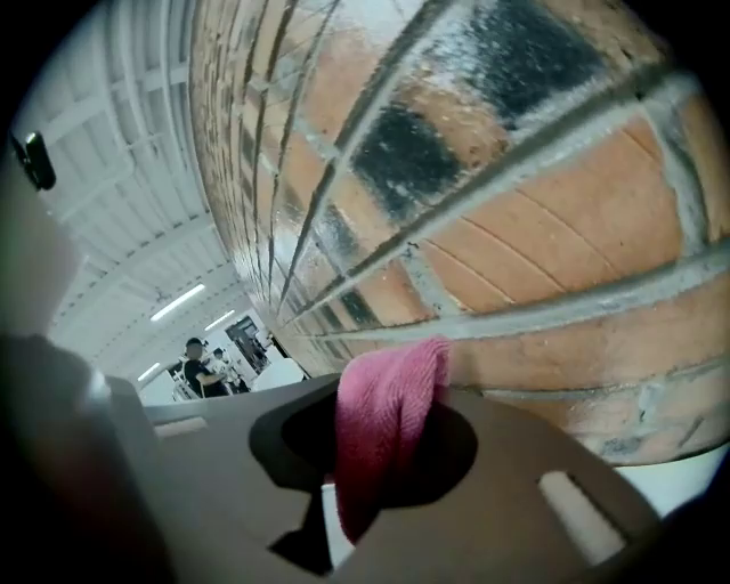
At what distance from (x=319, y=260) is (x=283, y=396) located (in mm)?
131

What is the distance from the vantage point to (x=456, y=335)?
0.328 ft

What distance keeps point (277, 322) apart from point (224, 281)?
3830 millimetres

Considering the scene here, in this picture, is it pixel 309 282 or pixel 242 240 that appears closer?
pixel 309 282

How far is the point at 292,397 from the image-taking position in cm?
6.7

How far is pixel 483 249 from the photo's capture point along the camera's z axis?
6.5 cm

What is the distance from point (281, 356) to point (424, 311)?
3.882 m

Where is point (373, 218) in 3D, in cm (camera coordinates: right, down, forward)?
(0.4, -4.1, 9.7)

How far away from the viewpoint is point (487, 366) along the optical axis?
0.093 metres

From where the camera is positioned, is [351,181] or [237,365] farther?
[237,365]

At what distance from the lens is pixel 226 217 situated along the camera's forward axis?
1.815 ft

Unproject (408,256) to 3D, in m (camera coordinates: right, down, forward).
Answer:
(0.023, -0.019, 0.095)

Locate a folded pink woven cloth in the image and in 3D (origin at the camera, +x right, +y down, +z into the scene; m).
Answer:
[387, 423], at (0.010, 0.065, 0.071)

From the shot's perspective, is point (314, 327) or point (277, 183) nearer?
point (277, 183)

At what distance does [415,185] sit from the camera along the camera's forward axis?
7.0 cm

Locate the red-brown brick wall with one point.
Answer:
(546,264)

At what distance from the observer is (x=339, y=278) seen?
0.164m

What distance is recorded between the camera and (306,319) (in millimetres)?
359

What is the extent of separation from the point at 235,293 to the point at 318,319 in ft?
15.815
